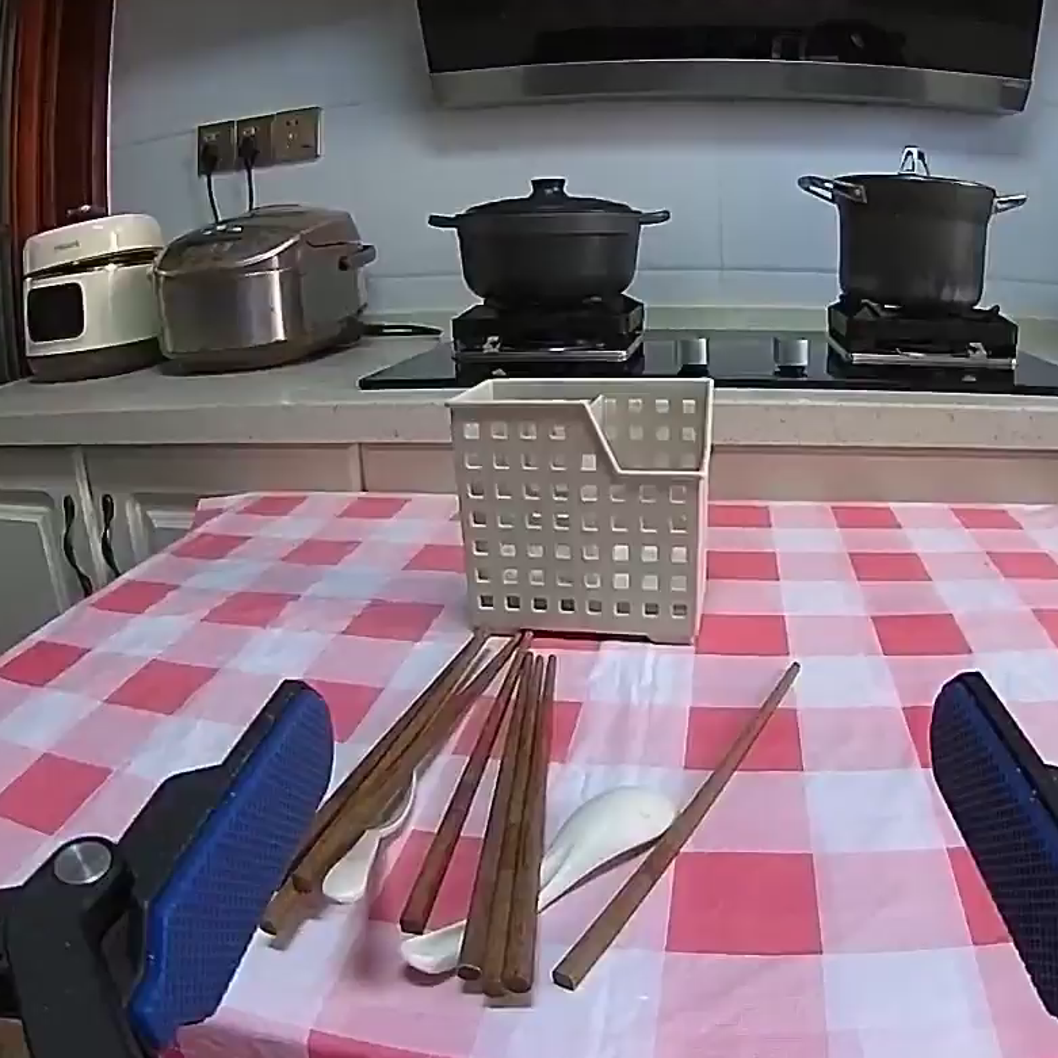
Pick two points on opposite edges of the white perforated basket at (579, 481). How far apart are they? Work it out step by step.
Physical size: about 14.3 cm
Edge pixels: (459, 511), (705, 511)
Size in pixels = 705 - 459 = 246 px
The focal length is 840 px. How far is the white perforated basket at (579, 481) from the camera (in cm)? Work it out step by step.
Depth = focal length * physical size / size in pixels = 840 * 14.3 / 246 = 48.8 cm
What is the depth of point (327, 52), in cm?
123.6
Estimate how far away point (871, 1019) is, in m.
0.22
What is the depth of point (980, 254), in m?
0.92
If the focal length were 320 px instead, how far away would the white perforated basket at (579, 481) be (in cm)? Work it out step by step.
Depth = focal length * physical size / size in pixels = 320 * 14.3 / 246 = 18.6 cm
